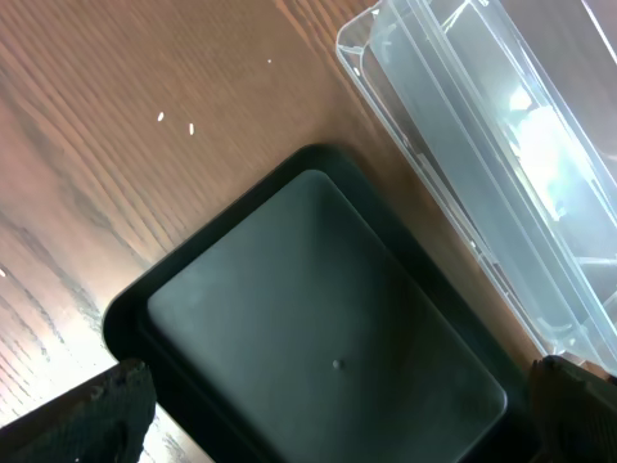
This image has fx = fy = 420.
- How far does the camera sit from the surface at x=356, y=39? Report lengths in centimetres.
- 31.8 centimetres
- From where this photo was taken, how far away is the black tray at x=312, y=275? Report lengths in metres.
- 0.304 metres
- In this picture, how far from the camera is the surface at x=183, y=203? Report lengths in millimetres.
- 298 millimetres
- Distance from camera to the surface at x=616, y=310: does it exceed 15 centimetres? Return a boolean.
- true
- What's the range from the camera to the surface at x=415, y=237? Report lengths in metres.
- 0.317 metres
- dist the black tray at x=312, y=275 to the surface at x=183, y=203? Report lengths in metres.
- 0.104 metres
